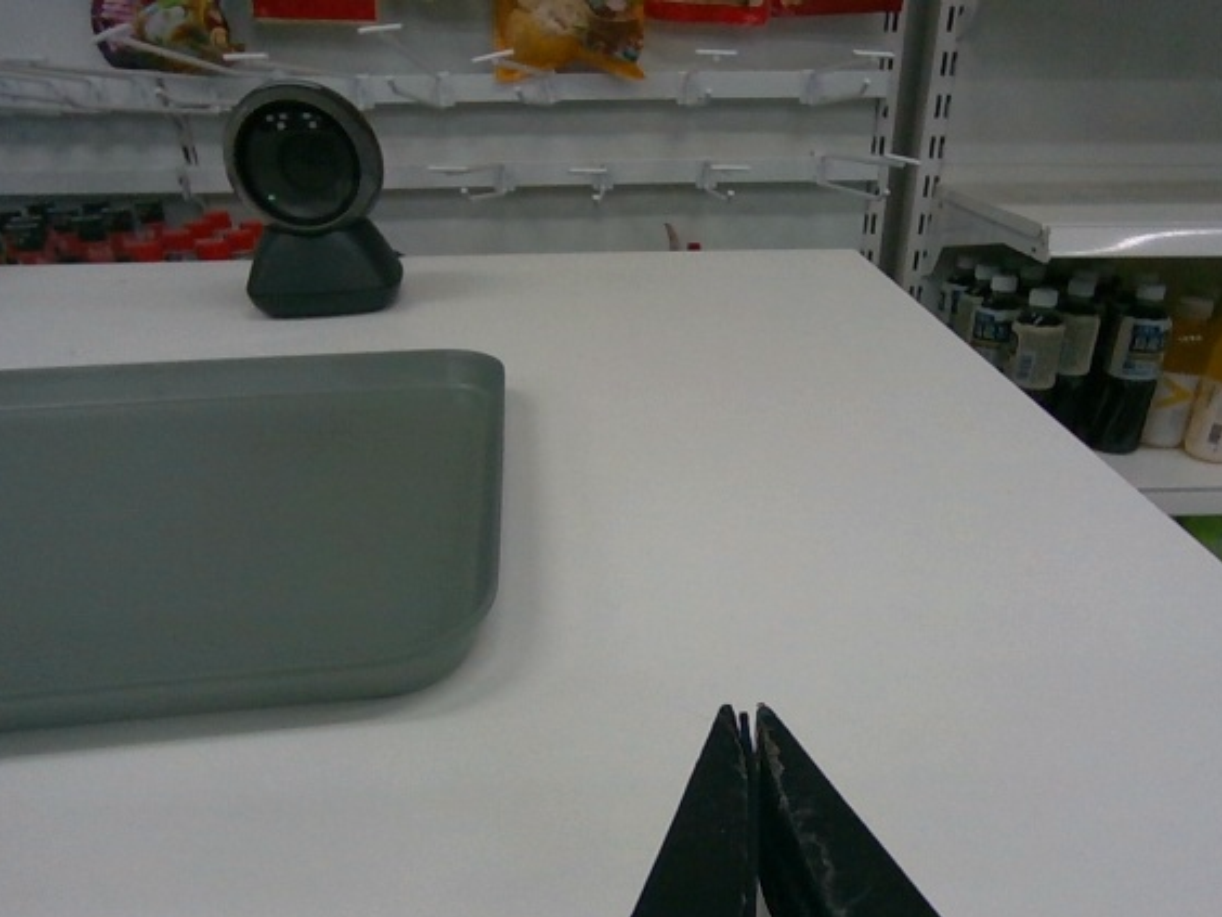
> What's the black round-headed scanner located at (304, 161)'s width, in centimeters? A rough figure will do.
8 cm
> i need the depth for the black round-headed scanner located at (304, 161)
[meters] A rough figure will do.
0.55 m
